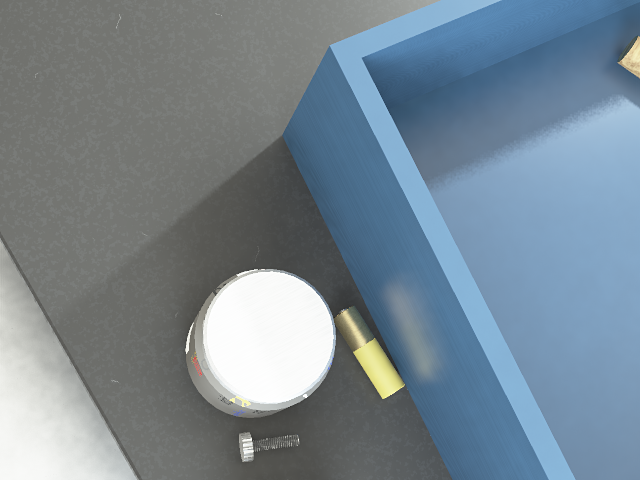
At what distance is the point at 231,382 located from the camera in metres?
0.677

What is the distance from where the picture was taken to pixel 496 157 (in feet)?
2.766

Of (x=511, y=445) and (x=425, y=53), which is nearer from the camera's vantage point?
(x=511, y=445)

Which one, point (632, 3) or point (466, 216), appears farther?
point (632, 3)

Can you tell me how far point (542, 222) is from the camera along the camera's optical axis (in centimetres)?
83.9

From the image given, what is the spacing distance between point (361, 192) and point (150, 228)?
162mm

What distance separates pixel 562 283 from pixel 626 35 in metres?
0.208

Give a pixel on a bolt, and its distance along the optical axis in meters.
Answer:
(263, 444), 0.755 meters

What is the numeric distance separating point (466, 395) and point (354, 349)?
0.113m

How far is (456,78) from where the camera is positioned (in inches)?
33.22

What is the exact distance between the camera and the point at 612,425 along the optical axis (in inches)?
32.10

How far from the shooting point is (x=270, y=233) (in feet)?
2.626

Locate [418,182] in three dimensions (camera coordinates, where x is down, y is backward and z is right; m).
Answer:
(-0.033, -0.647, 0.056)

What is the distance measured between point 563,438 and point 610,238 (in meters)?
0.153

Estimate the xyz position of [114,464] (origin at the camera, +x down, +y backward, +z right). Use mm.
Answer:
(322, -1639, -295)

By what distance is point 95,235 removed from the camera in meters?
0.776

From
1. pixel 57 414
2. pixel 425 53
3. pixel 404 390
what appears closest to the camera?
pixel 425 53

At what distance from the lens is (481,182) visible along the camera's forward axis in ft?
2.744
